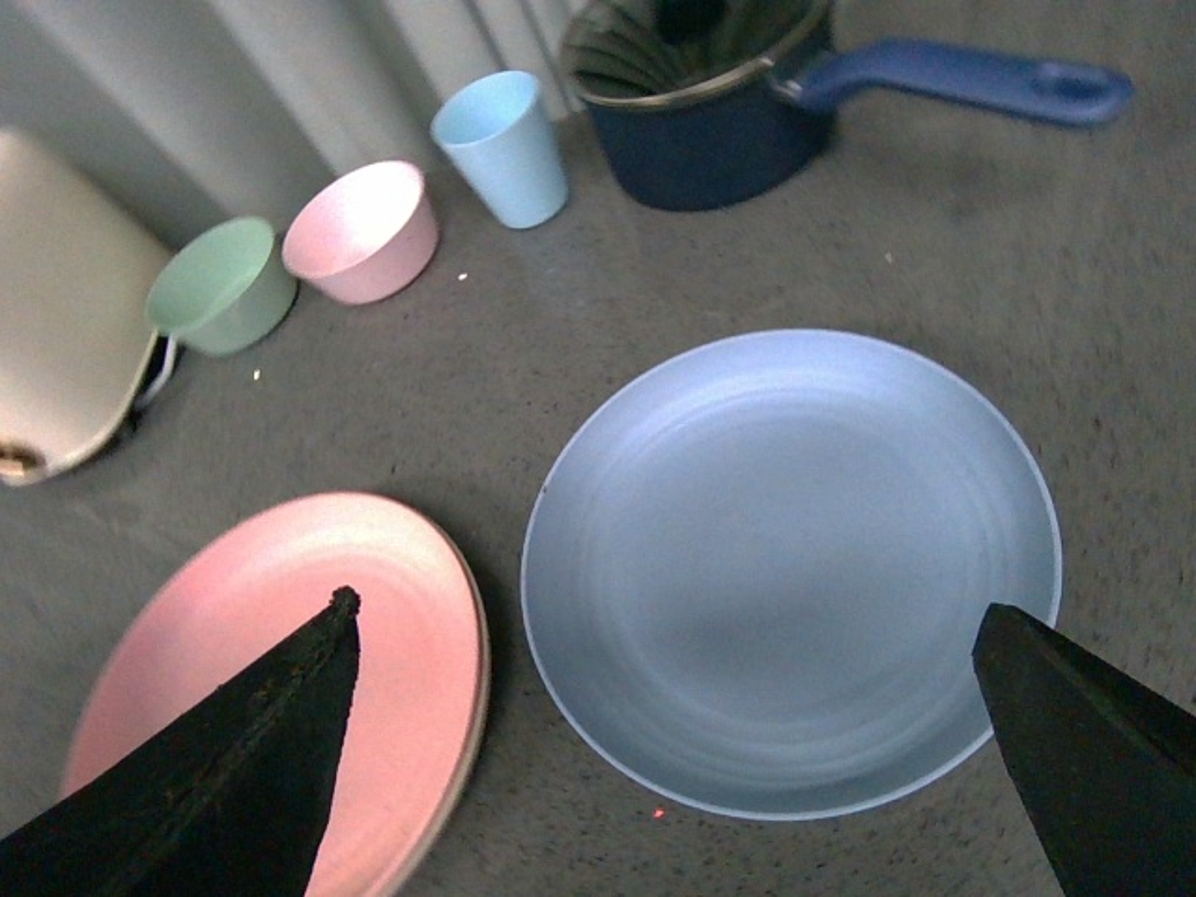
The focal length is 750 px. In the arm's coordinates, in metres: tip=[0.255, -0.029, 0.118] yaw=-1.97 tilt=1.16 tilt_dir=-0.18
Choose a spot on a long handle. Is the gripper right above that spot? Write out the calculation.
Long handle: at (1073, 94)
Spot straight below the gripper: (891, 828)
Offset right in the image ≈ 0.134 m
Offset up in the image ≈ 0.257 m
Image right, in the arm's axes = (cos(yaw), sin(yaw)) = (cos(-1.97), sin(-1.97)) = (-0.389, -0.921)
Image up, in the arm's axes = (-sin(yaw), cos(yaw)) = (0.921, -0.389)
Move = offset right * image right + offset up * image up = 0.134 * (-0.389, -0.921) + 0.257 * (0.921, -0.389) = (0.185, -0.223) m
New position = tip + move = (0.255, -0.029) + (0.185, -0.223) = (0.440, -0.252) m
Distance to move = sqrt(0.185^2 + (-0.223)^2) = 0.290 m
Lined up (within 0.02 m)? 0.290 >= 0.02, so no
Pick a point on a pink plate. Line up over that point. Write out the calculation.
Pink plate: at (271, 570)
Spot straight below the gripper: (891, 828)
Offset right in the image ≈ -0.299 m
Offset up in the image ≈ 0.140 m
Image right, in the arm's axes = (cos(yaw), sin(yaw)) = (cos(-1.97), sin(-1.97)) = (-0.389, -0.921)
Image up, in the arm's axes = (-sin(yaw), cos(yaw)) = (0.921, -0.389)
Move = offset right * image right + offset up * image up = -0.299 * (-0.389, -0.921) + 0.140 * (0.921, -0.389) = (0.245, 0.221) m
New position = tip + move = (0.255, -0.029) + (0.245, 0.221) = (0.500, 0.192) m
Distance to move = sqrt(0.245^2 + 0.221^2) = 0.330 m
Lined up before the move (within 0.02 m)? 0.330 >= 0.02, so no
